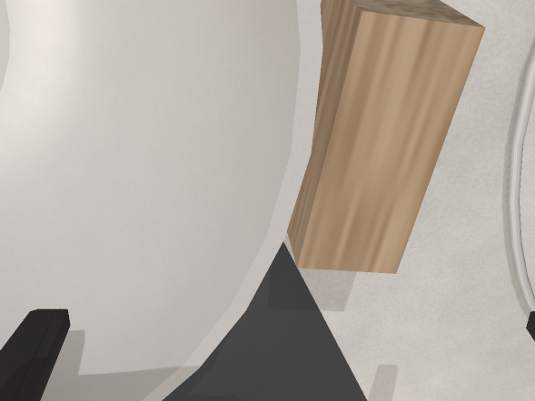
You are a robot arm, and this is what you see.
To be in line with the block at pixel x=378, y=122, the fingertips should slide 1.6 centimetres right.
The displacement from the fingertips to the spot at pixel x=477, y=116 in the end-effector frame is 4.9 centimetres right, 1.8 centimetres up and 5.3 centimetres forward.
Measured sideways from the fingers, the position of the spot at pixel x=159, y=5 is 2.5 centimetres left.
